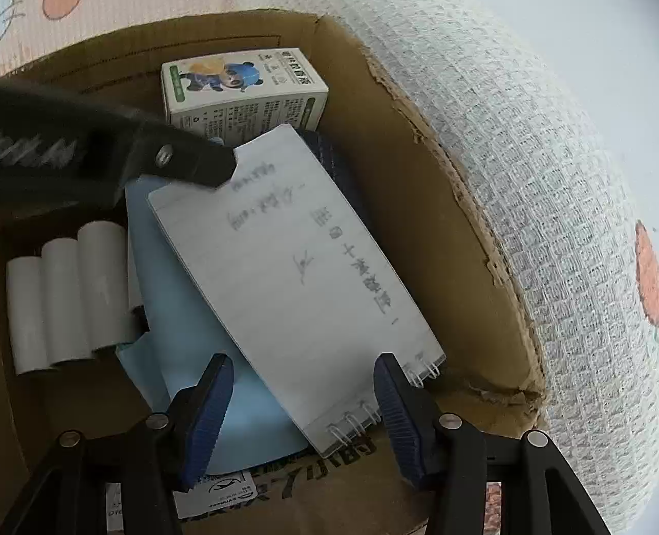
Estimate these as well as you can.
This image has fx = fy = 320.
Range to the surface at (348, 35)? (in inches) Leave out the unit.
5.6
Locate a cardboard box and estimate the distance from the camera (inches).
(408, 178), 5.5 inches
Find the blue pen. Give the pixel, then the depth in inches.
Not found.
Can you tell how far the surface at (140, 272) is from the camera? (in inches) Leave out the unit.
4.9
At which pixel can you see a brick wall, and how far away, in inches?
Not in frame.
